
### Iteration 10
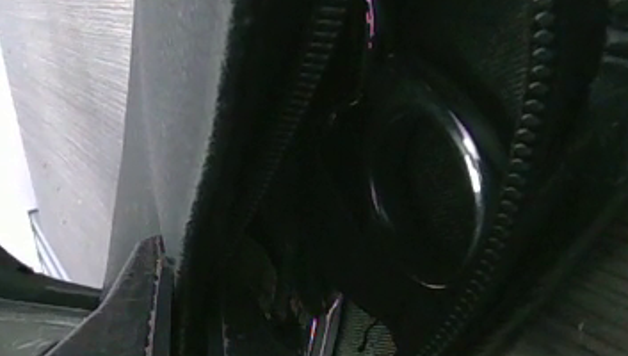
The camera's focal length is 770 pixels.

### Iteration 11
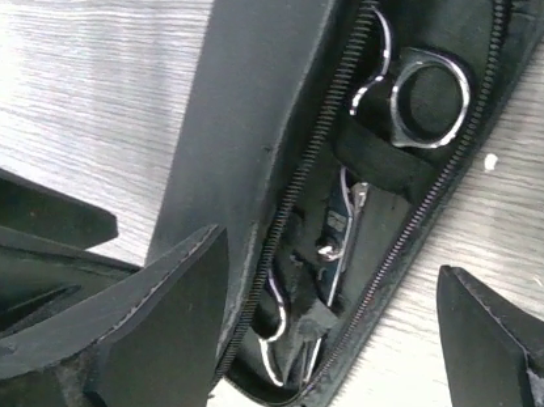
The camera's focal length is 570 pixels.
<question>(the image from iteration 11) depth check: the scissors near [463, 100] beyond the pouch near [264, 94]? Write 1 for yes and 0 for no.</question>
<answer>0</answer>
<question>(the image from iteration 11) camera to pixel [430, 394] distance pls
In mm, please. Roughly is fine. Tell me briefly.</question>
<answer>Pixel [430, 394] lies at roughly 197 millimeters from the camera.</answer>
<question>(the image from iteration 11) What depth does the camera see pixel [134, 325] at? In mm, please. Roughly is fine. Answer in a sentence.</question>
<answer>Relative to the camera, pixel [134, 325] sits at a depth of 99 millimeters.</answer>
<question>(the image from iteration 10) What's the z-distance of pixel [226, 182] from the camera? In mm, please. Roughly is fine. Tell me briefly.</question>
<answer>The distance between the lens and pixel [226, 182] is 111 millimeters.</answer>
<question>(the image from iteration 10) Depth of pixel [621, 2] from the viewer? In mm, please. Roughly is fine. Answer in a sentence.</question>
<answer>From where the picture was taken, pixel [621, 2] is about 81 millimeters away.</answer>
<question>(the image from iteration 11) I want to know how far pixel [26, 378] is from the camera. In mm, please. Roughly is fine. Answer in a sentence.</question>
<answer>The estimated depth of pixel [26, 378] from the camera is 65 millimeters.</answer>
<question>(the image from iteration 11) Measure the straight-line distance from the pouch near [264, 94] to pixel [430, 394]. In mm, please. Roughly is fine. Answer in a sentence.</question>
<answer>Measured point to point, the pouch near [264, 94] and pixel [430, 394] are 121 millimeters apart.</answer>
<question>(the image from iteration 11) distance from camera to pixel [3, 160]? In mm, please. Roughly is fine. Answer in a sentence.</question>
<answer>The estimated depth of pixel [3, 160] from the camera is 400 millimeters.</answer>
